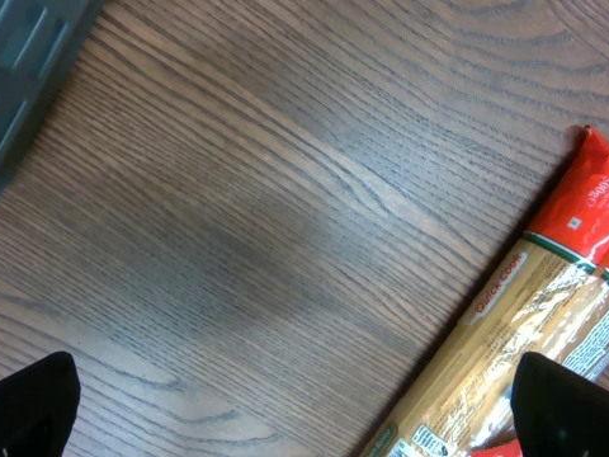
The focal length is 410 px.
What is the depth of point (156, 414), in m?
0.245
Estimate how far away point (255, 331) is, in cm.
24.1
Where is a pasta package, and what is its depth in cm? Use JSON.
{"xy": [594, 264], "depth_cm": 21.7}
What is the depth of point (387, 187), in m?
0.233
